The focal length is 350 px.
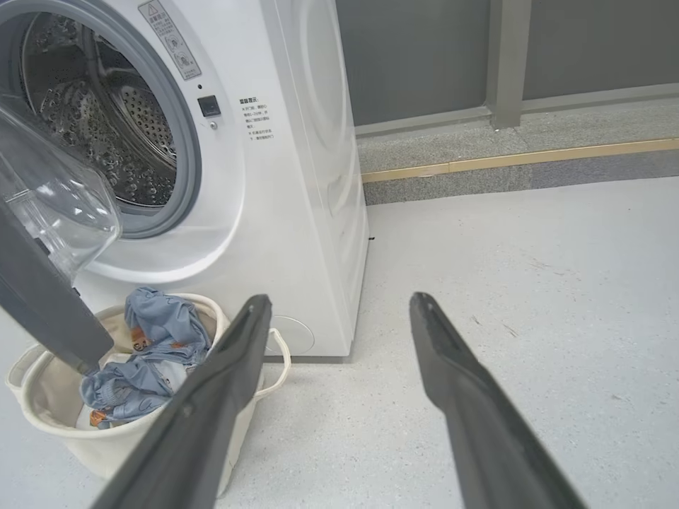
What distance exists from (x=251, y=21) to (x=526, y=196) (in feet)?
3.12

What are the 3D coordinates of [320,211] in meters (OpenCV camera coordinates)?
(-0.028, -0.063, 0.504)

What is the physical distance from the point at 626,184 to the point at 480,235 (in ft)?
1.60

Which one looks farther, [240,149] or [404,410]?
[404,410]

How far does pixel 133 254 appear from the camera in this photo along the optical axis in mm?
594

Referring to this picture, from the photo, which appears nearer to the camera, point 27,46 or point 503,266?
point 27,46

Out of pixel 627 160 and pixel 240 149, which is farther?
pixel 627 160

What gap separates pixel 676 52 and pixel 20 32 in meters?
1.58

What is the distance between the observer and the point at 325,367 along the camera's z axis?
0.67m

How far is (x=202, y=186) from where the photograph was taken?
493 mm

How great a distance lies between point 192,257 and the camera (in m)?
0.57

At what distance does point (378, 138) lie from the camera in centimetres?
126.8

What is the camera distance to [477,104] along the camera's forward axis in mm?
1205

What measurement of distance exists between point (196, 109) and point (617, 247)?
2.989ft

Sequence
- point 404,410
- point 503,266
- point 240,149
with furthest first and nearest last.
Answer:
point 503,266 → point 404,410 → point 240,149

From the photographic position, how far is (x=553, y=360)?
0.59 metres

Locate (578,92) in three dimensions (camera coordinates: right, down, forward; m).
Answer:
(0.782, -0.531, 1.118)

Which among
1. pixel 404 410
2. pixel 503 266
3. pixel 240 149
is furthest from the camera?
pixel 503 266

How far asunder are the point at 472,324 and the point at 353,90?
92.4cm

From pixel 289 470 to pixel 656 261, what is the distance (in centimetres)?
84.3

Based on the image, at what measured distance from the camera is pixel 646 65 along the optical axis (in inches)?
40.53

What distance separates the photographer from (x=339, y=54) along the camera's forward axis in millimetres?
684

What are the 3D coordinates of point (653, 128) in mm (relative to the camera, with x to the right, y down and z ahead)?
(905, -364, 968)
